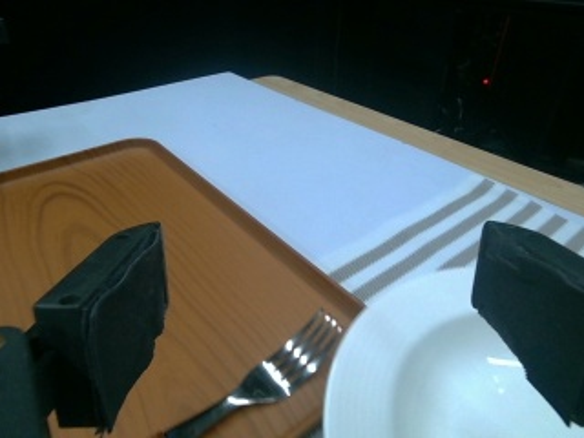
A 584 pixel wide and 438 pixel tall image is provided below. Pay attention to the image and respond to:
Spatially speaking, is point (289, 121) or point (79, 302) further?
point (289, 121)

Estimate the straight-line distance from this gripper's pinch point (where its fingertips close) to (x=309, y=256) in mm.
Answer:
196

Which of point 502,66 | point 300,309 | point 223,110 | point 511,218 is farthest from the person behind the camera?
point 502,66

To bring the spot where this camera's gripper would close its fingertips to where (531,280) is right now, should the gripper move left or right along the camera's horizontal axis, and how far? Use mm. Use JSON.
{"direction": "right", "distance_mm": 40}

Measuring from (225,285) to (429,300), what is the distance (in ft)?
0.44

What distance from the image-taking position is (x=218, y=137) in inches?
19.27

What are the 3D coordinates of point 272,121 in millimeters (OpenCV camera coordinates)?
(-26, -132, 536)

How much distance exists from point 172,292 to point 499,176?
0.37 meters

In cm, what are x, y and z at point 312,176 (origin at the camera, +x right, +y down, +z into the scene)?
(2.2, -4.4, 41.2)

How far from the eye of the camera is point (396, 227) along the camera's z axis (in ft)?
1.11

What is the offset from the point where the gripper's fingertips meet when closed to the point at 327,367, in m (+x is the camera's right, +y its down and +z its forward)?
(0.014, 0.078, 0.112)

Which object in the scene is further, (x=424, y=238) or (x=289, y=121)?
(x=289, y=121)

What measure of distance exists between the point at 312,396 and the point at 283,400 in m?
0.02

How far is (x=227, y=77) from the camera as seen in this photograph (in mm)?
696

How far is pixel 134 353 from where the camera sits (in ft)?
0.24

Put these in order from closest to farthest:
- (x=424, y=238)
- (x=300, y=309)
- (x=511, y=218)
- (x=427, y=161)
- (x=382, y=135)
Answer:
(x=300, y=309)
(x=424, y=238)
(x=511, y=218)
(x=427, y=161)
(x=382, y=135)

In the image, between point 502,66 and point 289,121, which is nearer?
point 289,121

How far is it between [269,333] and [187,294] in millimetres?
65

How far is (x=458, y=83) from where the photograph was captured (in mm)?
1759

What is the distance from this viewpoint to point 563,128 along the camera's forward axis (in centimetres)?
151.3

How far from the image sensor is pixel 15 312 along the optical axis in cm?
25.1

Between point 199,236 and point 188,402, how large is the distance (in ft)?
0.47

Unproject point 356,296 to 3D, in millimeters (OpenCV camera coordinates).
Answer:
(44, 53, 272)

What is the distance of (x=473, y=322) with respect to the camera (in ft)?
0.73

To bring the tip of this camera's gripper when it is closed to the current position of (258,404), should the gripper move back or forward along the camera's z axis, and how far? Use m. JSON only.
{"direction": "forward", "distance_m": 0.094}

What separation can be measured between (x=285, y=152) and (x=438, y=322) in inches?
11.26

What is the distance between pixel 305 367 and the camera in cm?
22.3
